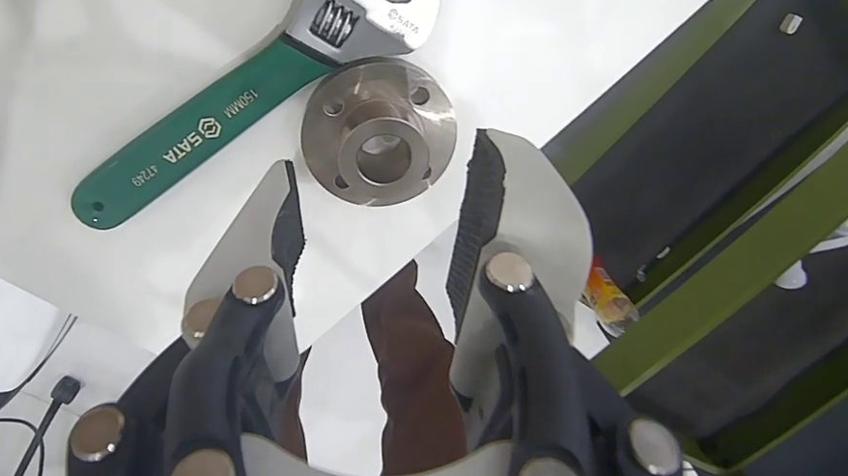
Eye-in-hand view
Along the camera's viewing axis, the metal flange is 14.7 centimetres out.
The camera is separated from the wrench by 15.7 centimetres.
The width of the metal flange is 5.4 centimetres.
